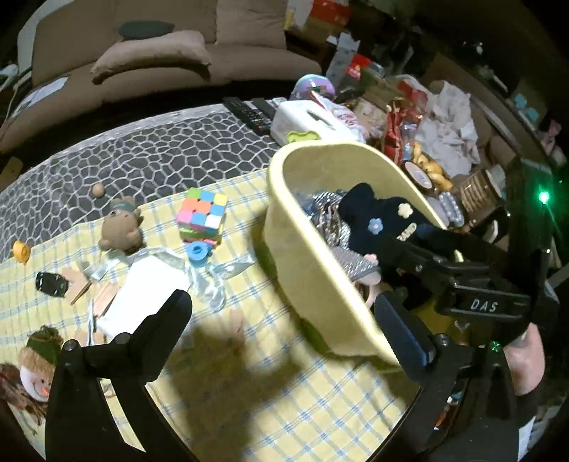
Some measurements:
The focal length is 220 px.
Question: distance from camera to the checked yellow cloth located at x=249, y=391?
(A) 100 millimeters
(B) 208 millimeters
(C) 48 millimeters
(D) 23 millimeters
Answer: (B) 208 millimeters

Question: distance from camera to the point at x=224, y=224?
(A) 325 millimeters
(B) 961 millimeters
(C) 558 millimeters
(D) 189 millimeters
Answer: (A) 325 millimeters

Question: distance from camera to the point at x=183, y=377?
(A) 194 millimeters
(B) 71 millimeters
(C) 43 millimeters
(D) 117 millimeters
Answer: (A) 194 millimeters

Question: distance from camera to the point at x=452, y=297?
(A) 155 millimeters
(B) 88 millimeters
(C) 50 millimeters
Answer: (B) 88 millimeters

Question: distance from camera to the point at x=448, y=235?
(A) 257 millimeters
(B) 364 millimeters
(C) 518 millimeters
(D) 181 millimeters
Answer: (D) 181 millimeters

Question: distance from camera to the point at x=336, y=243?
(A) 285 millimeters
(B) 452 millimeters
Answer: (A) 285 millimeters

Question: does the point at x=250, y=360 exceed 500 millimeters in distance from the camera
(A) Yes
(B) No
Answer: (B) No

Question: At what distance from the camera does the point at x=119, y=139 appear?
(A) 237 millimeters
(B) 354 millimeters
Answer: (B) 354 millimeters

